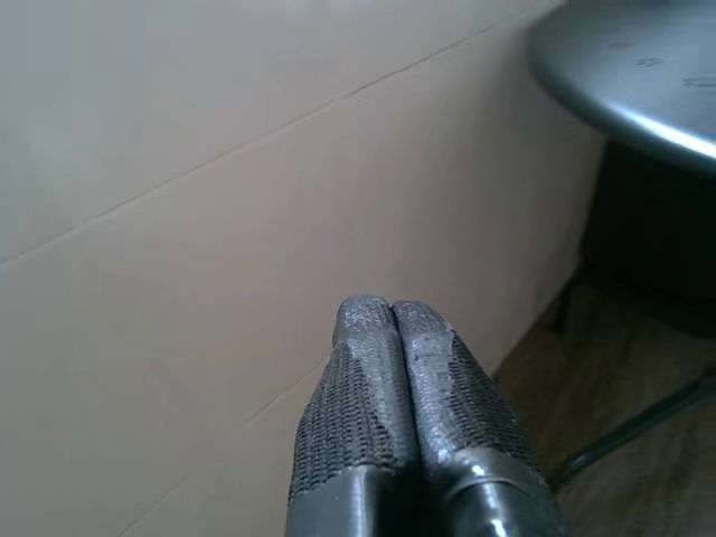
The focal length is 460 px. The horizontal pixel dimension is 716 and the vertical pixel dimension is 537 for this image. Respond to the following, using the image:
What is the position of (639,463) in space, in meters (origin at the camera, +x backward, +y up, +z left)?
(-0.822, -0.360, -0.509)

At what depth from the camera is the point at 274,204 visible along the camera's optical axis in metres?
0.372

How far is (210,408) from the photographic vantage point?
40.6 centimetres

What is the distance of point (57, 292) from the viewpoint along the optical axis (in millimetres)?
269

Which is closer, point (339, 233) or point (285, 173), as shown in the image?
point (285, 173)

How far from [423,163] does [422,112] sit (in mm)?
59

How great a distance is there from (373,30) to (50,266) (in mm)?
288

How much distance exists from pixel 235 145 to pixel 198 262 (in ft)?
0.295

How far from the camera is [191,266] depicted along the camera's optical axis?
0.336m

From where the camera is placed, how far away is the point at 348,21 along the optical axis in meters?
0.343

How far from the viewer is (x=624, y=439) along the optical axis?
803 mm

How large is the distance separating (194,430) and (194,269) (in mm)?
156

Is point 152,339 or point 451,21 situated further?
point 451,21

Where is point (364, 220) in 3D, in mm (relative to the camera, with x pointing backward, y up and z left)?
(-468, 47, -4)

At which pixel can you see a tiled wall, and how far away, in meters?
(224,224), 0.343 meters

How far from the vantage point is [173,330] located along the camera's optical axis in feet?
1.132

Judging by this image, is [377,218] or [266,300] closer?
[266,300]

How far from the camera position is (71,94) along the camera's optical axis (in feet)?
0.761
